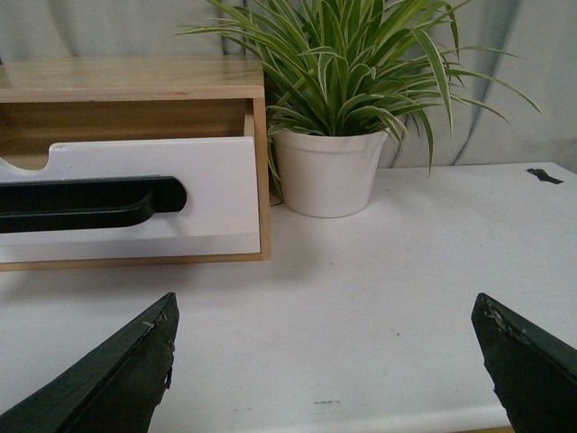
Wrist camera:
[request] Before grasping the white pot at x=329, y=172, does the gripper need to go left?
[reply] Nope.
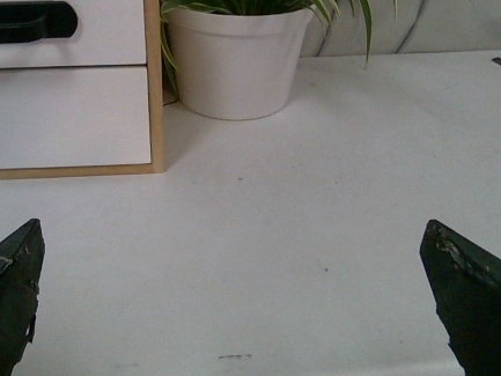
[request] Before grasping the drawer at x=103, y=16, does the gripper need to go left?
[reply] Yep.
